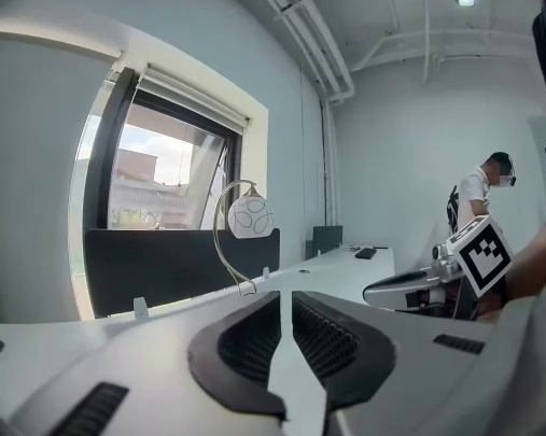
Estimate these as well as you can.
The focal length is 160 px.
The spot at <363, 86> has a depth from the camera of 67.9in.
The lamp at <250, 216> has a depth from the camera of 15.7in.
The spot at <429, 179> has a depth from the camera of 54.0in.
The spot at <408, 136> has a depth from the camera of 57.8in.
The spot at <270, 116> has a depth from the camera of 37.6in.
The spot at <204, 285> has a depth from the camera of 20.8in.
